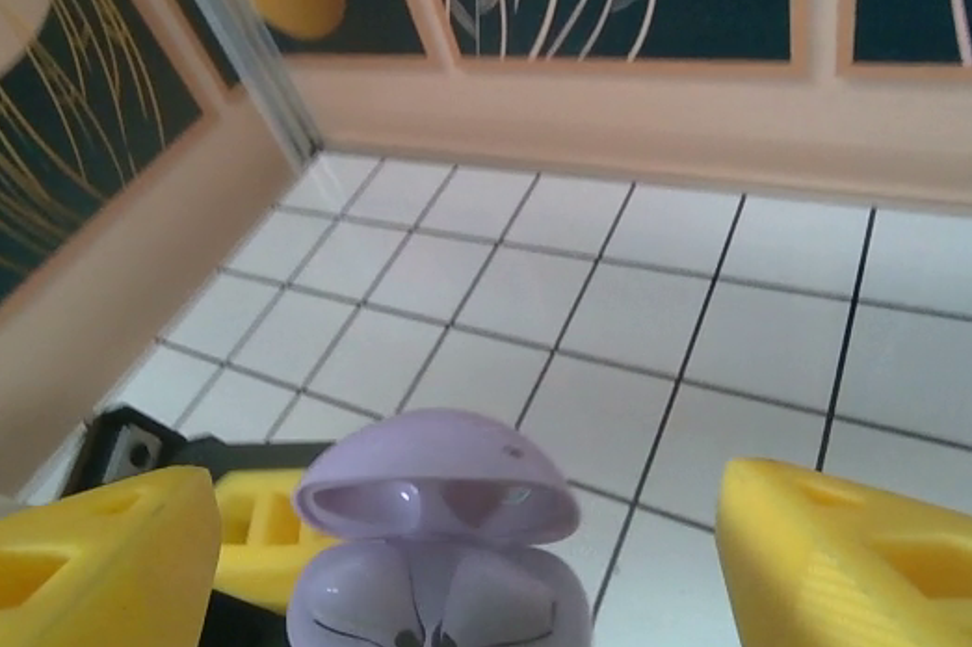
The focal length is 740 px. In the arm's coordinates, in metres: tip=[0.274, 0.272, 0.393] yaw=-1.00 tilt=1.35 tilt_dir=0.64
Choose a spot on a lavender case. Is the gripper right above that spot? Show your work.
Lavender case: pixel (439, 501)
Going straight down, the gripper lands at: (523, 599)
Error right in the image: about -0.010 m
Error up in the image: about 0.012 m
Image right, in the arm's axes = (cos(yaw), sin(yaw)) = (cos(-1.00), sin(-1.00)) = (0.540, -0.841)
Image up, in the arm's axes = (-sin(yaw), cos(yaw)) = (0.841, 0.540)
Move = error right * image right + error up * image up = -0.010 * (0.540, -0.841) + 0.012 * (0.841, 0.540) = (0.005, 0.015) m
Goal = tip + move = (0.274, 0.272) + (0.005, 0.015) = (0.279, 0.287) m
Length of the move = sqrt(0.005^2 + 0.015^2) = 0.016 m
Lined up (within 0.02 m)? 0.016 < 0.02, so yes
